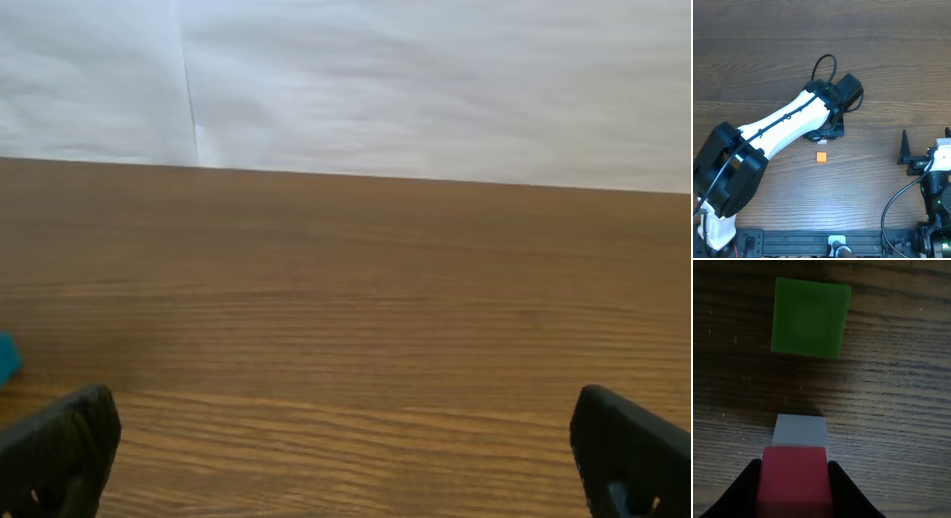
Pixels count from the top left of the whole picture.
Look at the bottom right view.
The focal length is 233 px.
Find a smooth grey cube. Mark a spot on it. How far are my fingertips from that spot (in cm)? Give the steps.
Where the fingertips would meet: pixel (791, 475), depth ≈ 9.6 cm
Smooth grey cube: pixel (801, 432), depth ≈ 11.3 cm
Forward = object depth - fingertip depth = 11.3 - 9.6 = 1.7 cm
Right of the fingertips ≈ 0.5 cm
Down from the fingertips ≈ -1.5 cm
Total distance = √(forward² + right² + down²) = √(1.7² + 0.5² + (-1.5)²) = 2.3 cm
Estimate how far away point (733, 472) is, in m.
0.144
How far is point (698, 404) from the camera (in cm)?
12.7
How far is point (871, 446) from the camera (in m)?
0.132
